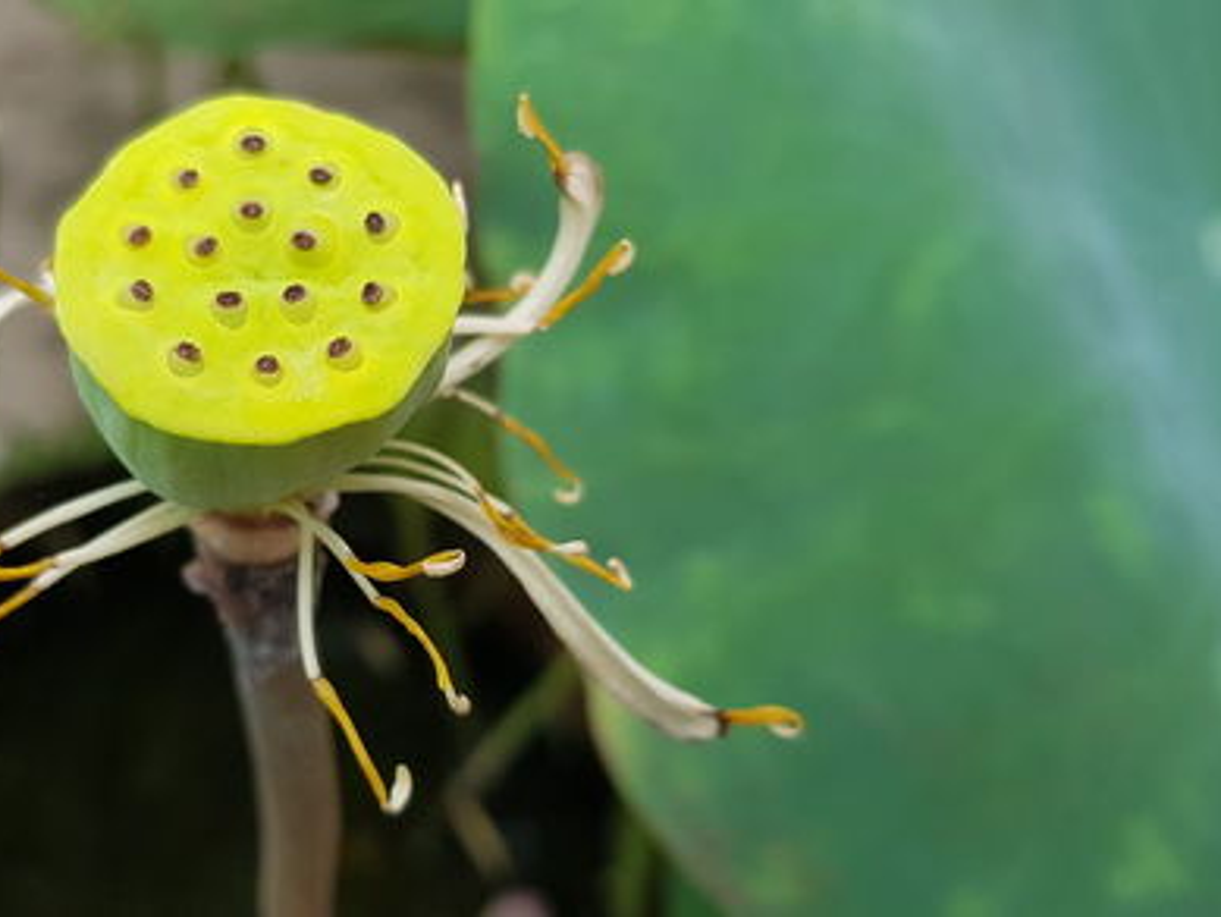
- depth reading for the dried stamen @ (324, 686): 9 inches
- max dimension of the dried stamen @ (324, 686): 1 inch
